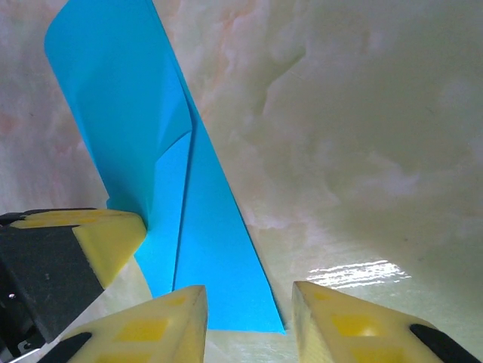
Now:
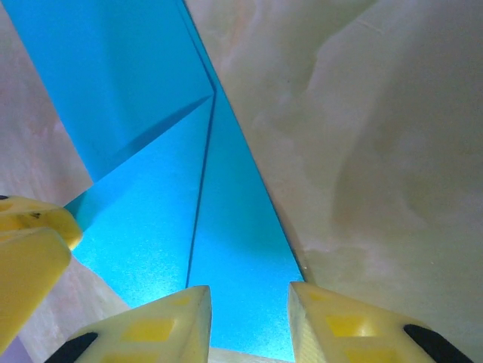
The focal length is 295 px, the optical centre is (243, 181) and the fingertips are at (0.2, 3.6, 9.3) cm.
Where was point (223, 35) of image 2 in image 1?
[208, 78]
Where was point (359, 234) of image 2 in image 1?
[300, 212]
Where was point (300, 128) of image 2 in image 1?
[260, 138]
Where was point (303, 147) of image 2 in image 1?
[262, 151]
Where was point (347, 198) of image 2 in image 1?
[291, 186]
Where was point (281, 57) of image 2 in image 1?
[246, 92]
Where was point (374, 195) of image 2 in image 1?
[308, 183]
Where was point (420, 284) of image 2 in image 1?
[343, 245]
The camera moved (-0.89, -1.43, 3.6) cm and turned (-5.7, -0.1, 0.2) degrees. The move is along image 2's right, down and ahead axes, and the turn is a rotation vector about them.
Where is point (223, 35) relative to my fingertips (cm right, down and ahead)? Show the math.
Same point in image 1: (208, 78)
Lens distortion: small
Without the rotation = (208, 78) rotated by (5.7, 0.1, -0.2) degrees = (207, 44)
Shift in x = 207 − 223 = -16 px
Pixels from centre = 207 − 243 = -36 px
Depth = (focal length × move right − pixels from centre × move ahead) / shift = (295 × (-0.89) − (-36) × 3.6) / (-16) = (-262.55 − (-129.6)) / (-16) = -132.95 / (-16) = 8.3 cm
Right of the camera = (x − centre x) × depth / focal length = (223 − 243) × 8.3 / 295 = -0.6 cm
Down from the camera = (y − centre y) × depth / focal length = (35 − 181) × 8.3 / 295 = -4.1 cm
Offset = (right, down, depth) − fingertips = (-0.6, -4.1, 8.3) − (0.2, 3.6, 9.3) = (-0.8, -7.7, -1.0) cm
Between the fingers? no
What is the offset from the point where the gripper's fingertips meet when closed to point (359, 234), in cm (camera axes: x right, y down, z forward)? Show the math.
Same point in image 1: (300, 212)
Lens distortion: small
Without the rotation = (300, 212) rotated by (5.7, 0.1, -0.2) degrees = (300, 182)
Shift in x = 300 − 359 = -59 px
Pixels from centre = 300 − 243 = 57 px
Depth = (focal length × move right − pixels from centre × move ahead) / shift = (295 × (-0.89) − 57 × 3.6) / (-59) = (-262.55 − 205.2) / (-59) = -467.75 / (-59) = 7.9 cm
Right of the camera = (x − centre x) × depth / focal length = (359 − 243) × 7.9 / 295 = 3.1 cm
Down from the camera = (y − centre y) × depth / focal length = (234 − 181) × 7.9 / 295 = 1.4 cm
Offset = (right, down, depth) − fingertips = (3.1, 1.4, 7.9) − (0.2, 3.6, 9.3) = (2.9, -2.2, -1.4) cm
Between the fingers? no
